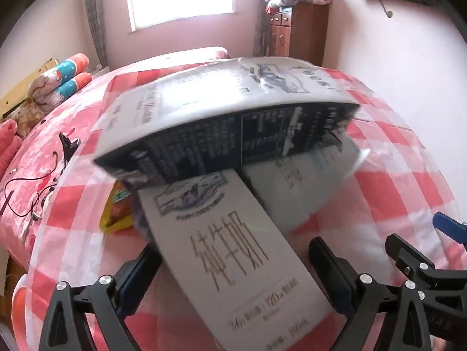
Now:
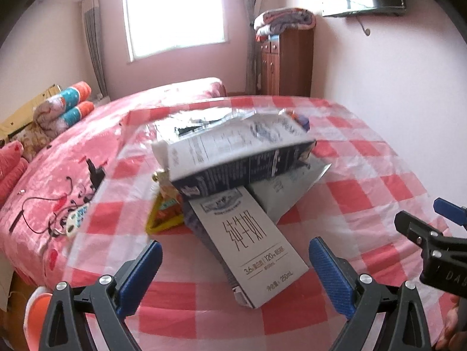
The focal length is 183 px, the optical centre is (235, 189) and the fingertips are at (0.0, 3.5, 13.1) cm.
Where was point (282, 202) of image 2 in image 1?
[298, 205]
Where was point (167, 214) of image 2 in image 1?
[123, 209]
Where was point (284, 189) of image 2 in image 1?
[304, 183]
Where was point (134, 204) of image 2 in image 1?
[94, 189]
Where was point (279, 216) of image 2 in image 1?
[293, 225]
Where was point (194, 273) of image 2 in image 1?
[158, 303]
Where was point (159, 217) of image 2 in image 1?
[112, 213]
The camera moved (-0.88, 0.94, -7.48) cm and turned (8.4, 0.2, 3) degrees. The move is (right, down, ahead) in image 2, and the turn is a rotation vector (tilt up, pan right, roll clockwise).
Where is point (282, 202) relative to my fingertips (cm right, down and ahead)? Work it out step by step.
Match in image 1: (298, 205)
Lens distortion: small
Without the rotation = (298, 205) rotated by (-8.4, -0.2, -3) degrees = (300, 229)
Disparity in y = 229 − 202 = 27 px
Pixels from centre = 229 − 189 = 40 px
Depth = (focal length × move down − pixels from centre × move ahead) / disparity = (183 × 0.94 − 40 × (-7.48)) / 27 = (172.02 − (-299.2)) / 27 = 471.22 / 27 = 17.5 cm
Right of the camera = (x − centre x) × depth / focal length = (282 − 235) × 17.5 / 183 = 4.5 cm
Down from the camera = (y − centre y) × depth / focal length = (202 − 189) × 17.5 / 183 = 1.2 cm
Offset = (right, down, depth) − fingertips = (4.5, 1.2, 17.5) − (0.0, 3.5, 13.1) = (4.5, -2.3, 4.4) cm
Would closing now pinch that exact spot? no
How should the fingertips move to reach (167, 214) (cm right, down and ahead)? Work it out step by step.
Match in image 1: (123, 209)
Lens distortion: too large to triangulate
Depth by eye ≈ 19.0 cm
Right of the camera ≈ -7.4 cm
Down from the camera ≈ 2.7 cm
Offset = (right, down, depth) − fingertips = (-7.4, 2.7, 19.0) − (0.0, 3.5, 13.1) = (-7.4, -0.8, 5.9) cm
Would closing now pinch that exact spot? no
